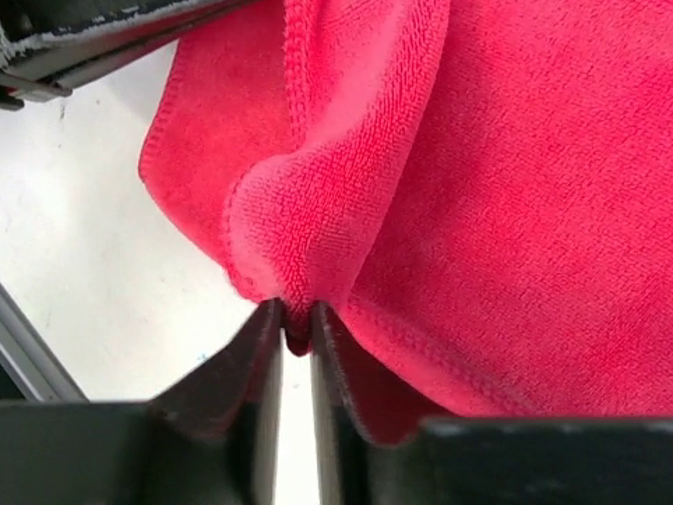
Is the long pink-red cloth towel at 461,140 less than 1 inch from the gripper's fingertips? Return a boolean.
Answer: False
